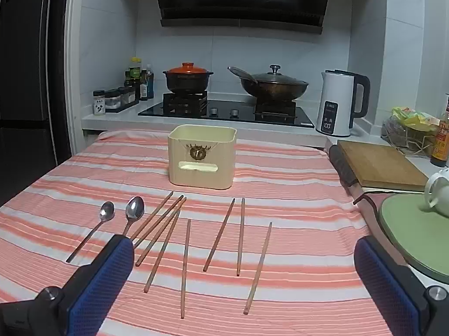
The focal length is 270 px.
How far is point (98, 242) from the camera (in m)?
0.421
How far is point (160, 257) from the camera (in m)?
0.408
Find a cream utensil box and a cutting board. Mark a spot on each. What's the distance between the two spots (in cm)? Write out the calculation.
Cream utensil box: pixel (200, 151), depth ≈ 61.6 cm
Cutting board: pixel (383, 167), depth ≈ 63.6 cm
Difference in the image plane ≈ 47.2 cm
Depth difference = 63.6 - 61.6 = 2.0 cm
Straight-line distance = √(difference in the image plane² + depth difference²) = √(47.2² + 2.0²) = 47.2 cm
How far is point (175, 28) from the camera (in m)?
1.384
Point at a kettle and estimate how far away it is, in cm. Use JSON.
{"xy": [338, 112], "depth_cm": 91.7}
